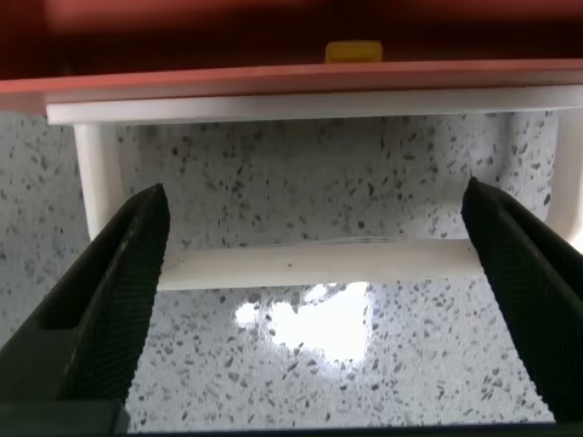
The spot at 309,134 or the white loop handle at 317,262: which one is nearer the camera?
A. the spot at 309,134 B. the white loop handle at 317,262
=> B
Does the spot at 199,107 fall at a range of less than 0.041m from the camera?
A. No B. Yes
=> A
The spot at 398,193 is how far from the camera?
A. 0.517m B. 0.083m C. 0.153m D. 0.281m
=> C
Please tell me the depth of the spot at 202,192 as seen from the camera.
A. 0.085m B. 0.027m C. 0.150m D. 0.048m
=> C
